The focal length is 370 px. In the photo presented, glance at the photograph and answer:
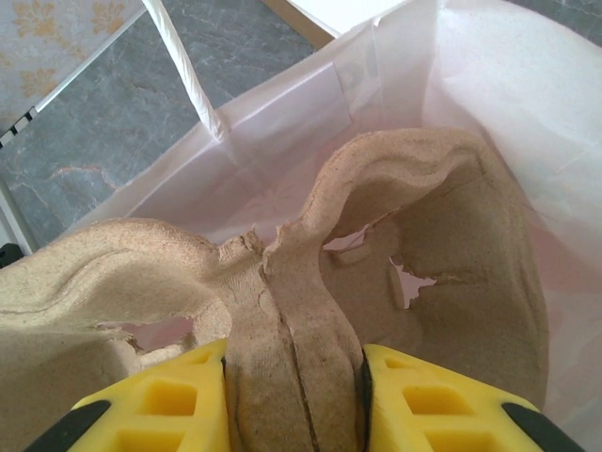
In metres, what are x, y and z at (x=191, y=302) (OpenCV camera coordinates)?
(-0.032, 0.023, 0.104)

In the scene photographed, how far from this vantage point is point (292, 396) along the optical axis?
0.07m

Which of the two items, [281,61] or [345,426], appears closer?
[345,426]

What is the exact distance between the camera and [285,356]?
72 millimetres

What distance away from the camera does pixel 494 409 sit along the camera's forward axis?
6.1 centimetres

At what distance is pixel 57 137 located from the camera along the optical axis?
478mm

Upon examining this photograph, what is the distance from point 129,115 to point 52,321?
1.405 feet

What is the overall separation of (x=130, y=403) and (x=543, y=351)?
130 millimetres

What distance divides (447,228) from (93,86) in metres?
0.51

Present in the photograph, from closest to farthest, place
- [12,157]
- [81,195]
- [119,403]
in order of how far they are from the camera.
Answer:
1. [119,403]
2. [81,195]
3. [12,157]

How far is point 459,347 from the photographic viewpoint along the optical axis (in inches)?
5.52

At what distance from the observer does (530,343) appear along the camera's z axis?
127mm

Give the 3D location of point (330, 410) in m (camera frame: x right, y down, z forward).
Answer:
(0.005, 0.037, 0.073)

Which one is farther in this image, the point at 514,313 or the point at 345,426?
the point at 514,313

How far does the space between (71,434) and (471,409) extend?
0.06 m

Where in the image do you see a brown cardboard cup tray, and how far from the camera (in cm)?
(414,236), 14.2 cm

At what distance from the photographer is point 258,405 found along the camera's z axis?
71mm

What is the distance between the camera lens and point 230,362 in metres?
0.08
